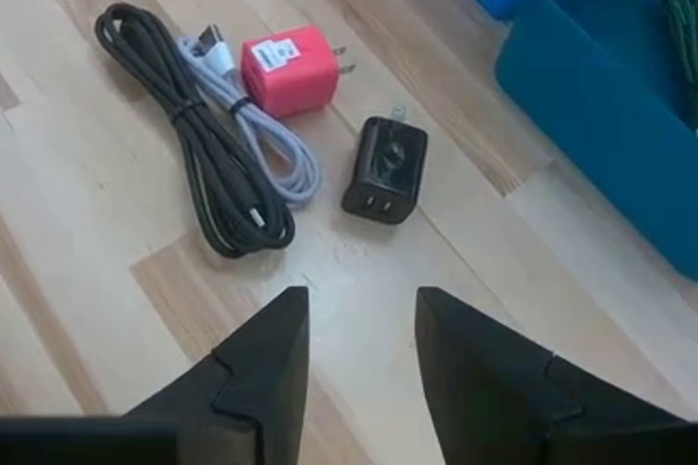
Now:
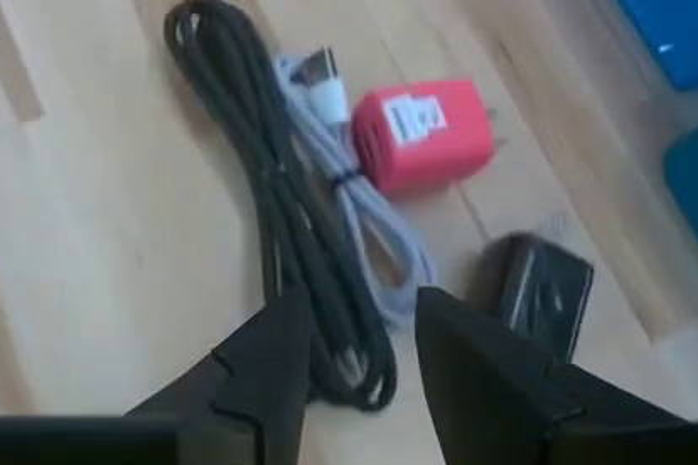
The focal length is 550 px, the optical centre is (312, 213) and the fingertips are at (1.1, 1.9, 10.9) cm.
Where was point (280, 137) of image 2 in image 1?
[188, 87]
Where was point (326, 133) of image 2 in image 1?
[219, 78]
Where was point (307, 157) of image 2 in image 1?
[209, 97]
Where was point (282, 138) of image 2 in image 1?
[189, 88]
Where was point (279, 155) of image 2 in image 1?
[187, 97]
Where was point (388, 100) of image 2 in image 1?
[255, 45]
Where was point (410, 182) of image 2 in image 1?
[284, 99]
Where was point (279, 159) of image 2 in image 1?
[187, 98]
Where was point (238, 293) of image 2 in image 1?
[175, 197]
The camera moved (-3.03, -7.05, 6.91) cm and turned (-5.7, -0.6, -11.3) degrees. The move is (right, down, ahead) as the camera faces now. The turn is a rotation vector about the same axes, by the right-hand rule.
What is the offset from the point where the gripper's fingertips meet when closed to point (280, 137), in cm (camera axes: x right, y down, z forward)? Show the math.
In image 1: (188, 87)
Lens distortion: small
With the camera's turn undone = (188, 87) rotated by (5.7, 0.6, 11.3) degrees = (224, 6)
Shift in y = 6 - 137 = -131 px
Pixels from centre = 6 - 213 = -207 px
Depth = (focal length * move down - pixels from centre * move ahead) / shift = (550 * (-7.05) - (-207) * 6.91) / (-131) = (-3877.5 - (-1430.37)) / (-131) = -2447.13 / (-131) = 18.7 cm
Right of the camera = (x - centre x) * depth / focal length = (280 - 312) * 18.7 / 550 = -1.1 cm
Down from the camera = (y - centre y) * depth / focal length = (137 - 213) * 18.7 / 550 = -2.6 cm
Offset = (right, down, depth) - fingertips = (-1.1, -2.6, 18.7) - (1.1, 1.9, 10.9) = (-2.2, -4.5, 7.8) cm
Between the fingers? no
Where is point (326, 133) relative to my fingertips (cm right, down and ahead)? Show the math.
In image 1: (219, 78)
Lens distortion: small
With the camera's turn undone = (219, 78) rotated by (5.7, 0.6, 11.3) degrees = (257, 3)
Shift in y = 3 - 133 = -130 px
Pixels from centre = 3 - 213 = -210 px
Depth = (focal length * move down - pixels from centre * move ahead) / shift = (550 * (-7.05) - (-210) * 6.91) / (-130) = (-3877.5 - (-1451.1)) / (-130) = -2426.4 / (-130) = 18.7 cm
Right of the camera = (x - centre x) * depth / focal length = (326 - 312) * 18.7 / 550 = 0.5 cm
Down from the camera = (y - centre y) * depth / focal length = (133 - 213) * 18.7 / 550 = -2.7 cm
Offset = (right, down, depth) - fingertips = (0.5, -2.7, 18.7) - (1.1, 1.9, 10.9) = (-0.6, -4.6, 7.8) cm
Between the fingers? no
